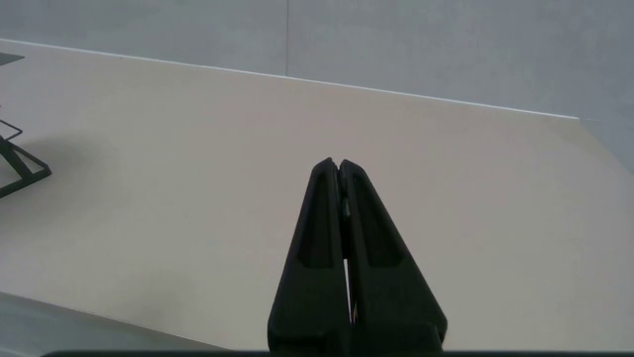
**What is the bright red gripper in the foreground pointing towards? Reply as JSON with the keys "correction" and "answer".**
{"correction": "The gripper is black, not bright red.", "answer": "It points towards a pale, mostly bare flat surface."}

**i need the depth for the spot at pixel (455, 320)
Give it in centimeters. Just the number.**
31

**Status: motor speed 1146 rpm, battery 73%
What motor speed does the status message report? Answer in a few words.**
1146 rpm

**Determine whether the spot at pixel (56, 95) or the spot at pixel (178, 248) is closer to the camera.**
spot at pixel (178, 248)

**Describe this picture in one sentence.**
A black two-fingered gripper reaches over a pale, mostly empty flat surface, with a grey backdrop behind it and part of a dark, thin-framed object at the left edge.

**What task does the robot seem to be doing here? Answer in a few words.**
Unclear; the gripper holds nothing visible

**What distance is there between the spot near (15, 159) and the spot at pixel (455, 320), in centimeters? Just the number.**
54

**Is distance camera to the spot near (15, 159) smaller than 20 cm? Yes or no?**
No.

